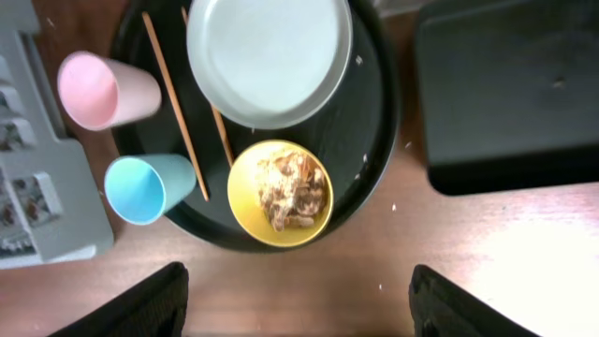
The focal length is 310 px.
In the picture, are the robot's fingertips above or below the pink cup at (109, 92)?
Below
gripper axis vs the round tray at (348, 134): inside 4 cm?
No
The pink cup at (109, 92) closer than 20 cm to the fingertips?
No
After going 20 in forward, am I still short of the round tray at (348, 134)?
No
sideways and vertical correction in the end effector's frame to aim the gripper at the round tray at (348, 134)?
5.7 cm right / 3.8 cm down
